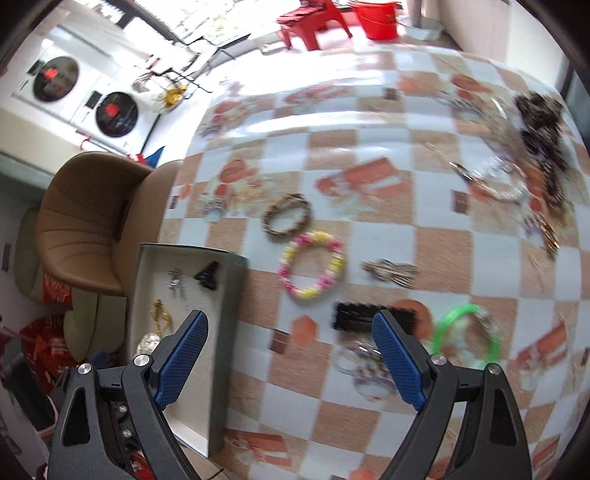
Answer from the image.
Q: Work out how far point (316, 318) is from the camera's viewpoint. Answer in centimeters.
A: It's roughly 22.8cm from the lens.
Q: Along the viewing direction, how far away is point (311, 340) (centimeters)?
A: Depth: 22.5cm.
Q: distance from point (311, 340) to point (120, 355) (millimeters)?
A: It's about 1821mm.
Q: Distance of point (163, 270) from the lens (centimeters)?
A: I'd say 33.7cm.
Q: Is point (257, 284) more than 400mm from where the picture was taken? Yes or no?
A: No
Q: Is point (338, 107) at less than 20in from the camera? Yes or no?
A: Yes
